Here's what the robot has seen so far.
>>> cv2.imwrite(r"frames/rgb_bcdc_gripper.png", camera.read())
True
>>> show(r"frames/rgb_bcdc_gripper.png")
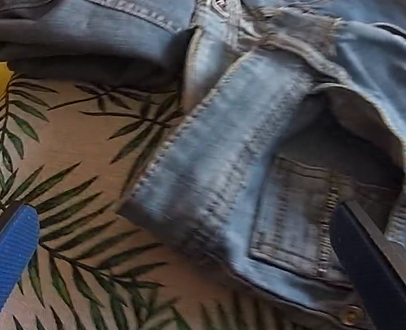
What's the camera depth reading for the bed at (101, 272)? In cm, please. 14.4
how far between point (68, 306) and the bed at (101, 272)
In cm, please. 2.2
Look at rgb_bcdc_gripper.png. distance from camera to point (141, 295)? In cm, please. 14.0
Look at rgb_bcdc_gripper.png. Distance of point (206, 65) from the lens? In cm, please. 17.9
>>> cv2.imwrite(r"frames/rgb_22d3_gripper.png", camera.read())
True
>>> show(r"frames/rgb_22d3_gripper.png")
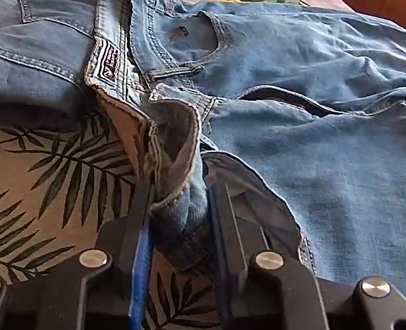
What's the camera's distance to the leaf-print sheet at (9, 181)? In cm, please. 21.6
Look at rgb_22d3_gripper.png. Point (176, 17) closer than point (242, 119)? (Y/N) N
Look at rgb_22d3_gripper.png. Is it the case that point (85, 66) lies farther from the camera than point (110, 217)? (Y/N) Y
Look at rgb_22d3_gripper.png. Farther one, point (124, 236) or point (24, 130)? point (24, 130)
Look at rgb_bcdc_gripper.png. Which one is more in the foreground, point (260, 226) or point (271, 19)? point (260, 226)
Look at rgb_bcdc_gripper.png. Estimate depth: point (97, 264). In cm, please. 14.6
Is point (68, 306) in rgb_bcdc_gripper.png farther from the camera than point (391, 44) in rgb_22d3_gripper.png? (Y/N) N
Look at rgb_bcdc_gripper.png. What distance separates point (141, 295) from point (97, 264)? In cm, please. 2.4
